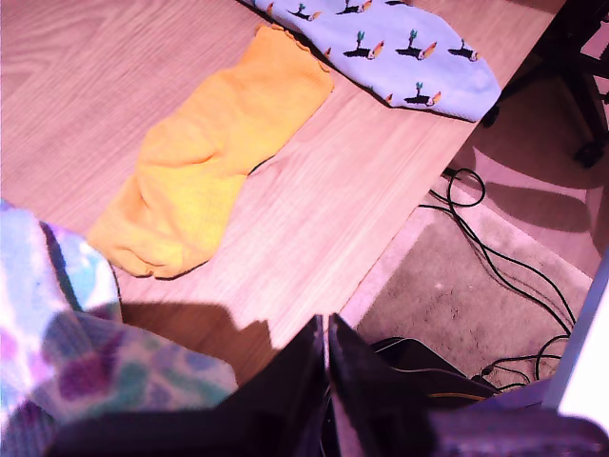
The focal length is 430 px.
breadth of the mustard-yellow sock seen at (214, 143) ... 7 cm
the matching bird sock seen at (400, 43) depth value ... 35 cm
